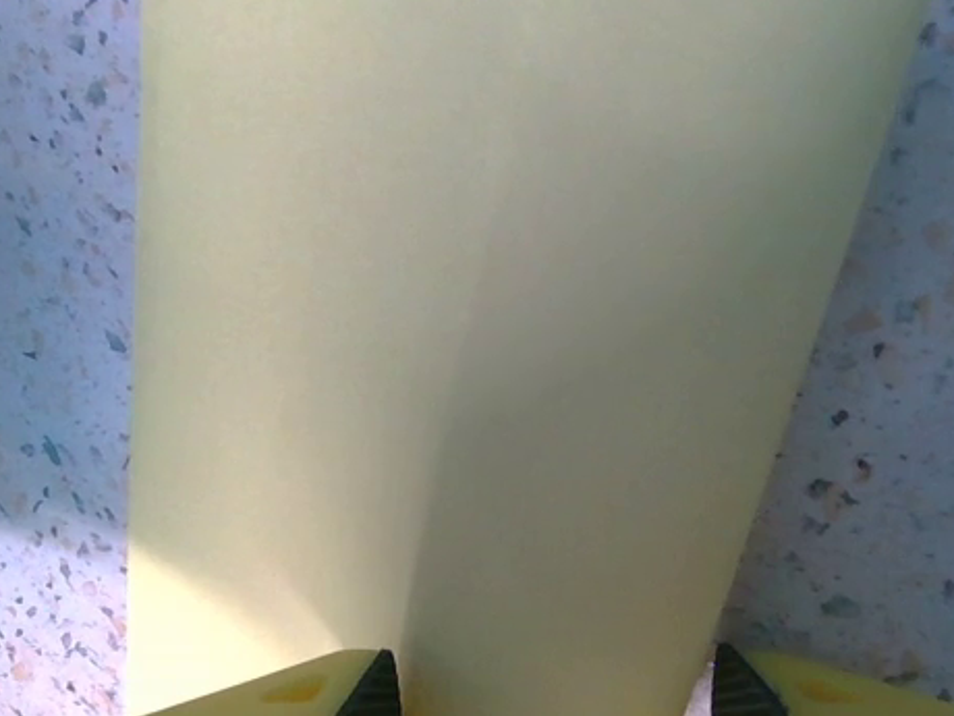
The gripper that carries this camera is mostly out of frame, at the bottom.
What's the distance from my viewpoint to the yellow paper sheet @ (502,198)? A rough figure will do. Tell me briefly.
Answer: The yellow paper sheet @ (502,198) sits about 0.09 m away.
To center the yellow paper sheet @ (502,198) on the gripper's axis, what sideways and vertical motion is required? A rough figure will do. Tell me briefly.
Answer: Slide 0.01 m left and 0.05 m up.
